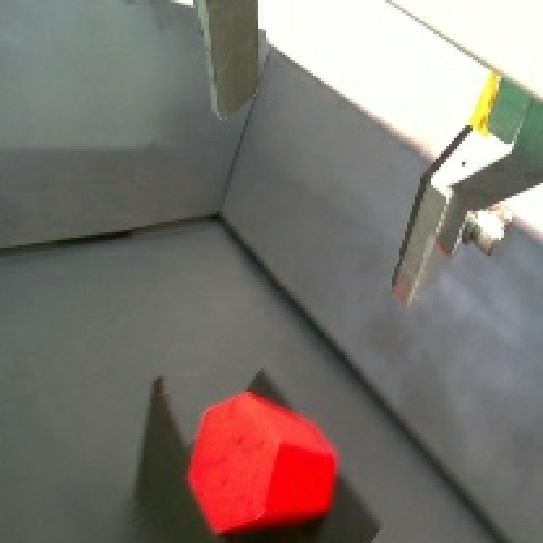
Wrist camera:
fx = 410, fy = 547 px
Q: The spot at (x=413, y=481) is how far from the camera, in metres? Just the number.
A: 0.350
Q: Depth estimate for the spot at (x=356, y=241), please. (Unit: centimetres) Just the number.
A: 45.5
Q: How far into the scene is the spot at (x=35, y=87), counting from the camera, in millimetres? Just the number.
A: 384
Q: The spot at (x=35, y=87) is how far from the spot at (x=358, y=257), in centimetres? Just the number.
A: 34.4
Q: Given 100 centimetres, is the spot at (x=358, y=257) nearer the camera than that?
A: yes
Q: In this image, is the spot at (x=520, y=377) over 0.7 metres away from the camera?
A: no
